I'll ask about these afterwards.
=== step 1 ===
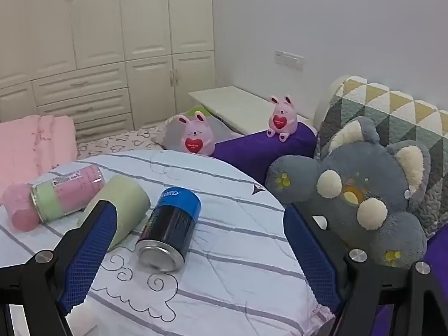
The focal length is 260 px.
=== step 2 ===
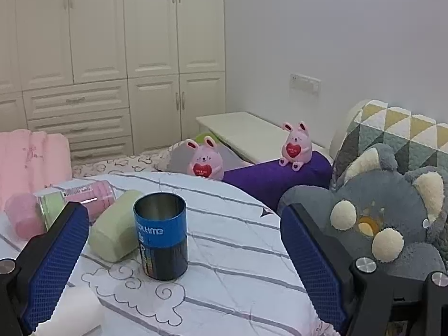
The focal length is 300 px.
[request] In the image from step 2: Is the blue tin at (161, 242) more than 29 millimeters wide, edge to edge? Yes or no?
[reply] Yes.
